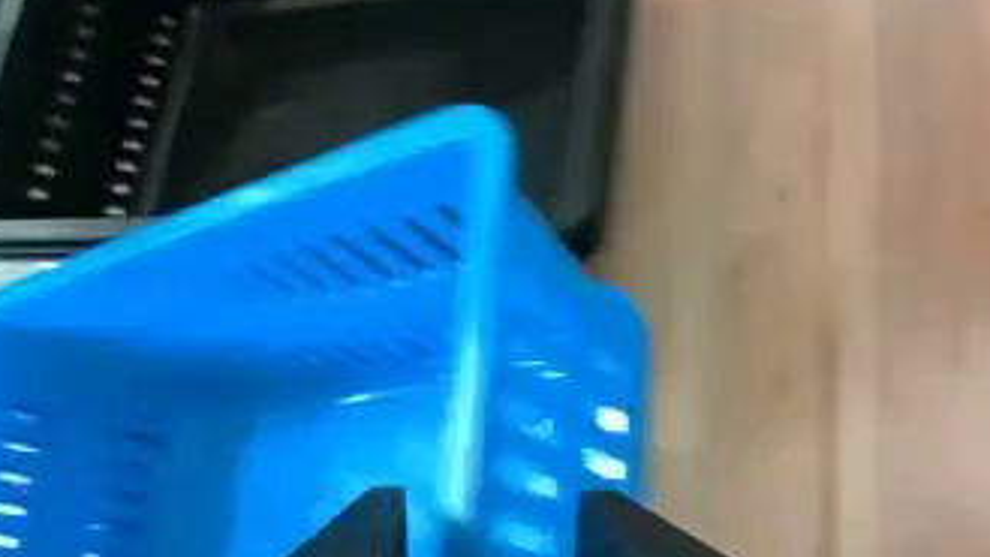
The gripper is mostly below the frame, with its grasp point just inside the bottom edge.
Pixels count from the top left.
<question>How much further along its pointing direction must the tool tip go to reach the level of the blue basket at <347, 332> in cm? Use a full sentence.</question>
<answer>Moving straight along its axis, the tool tip reaches the level of the blue basket at <347, 332> after 10.4cm.</answer>
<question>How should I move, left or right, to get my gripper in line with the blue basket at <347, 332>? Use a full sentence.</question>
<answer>To line up with the blue basket at <347, 332>, the gripper must shift left.</answer>
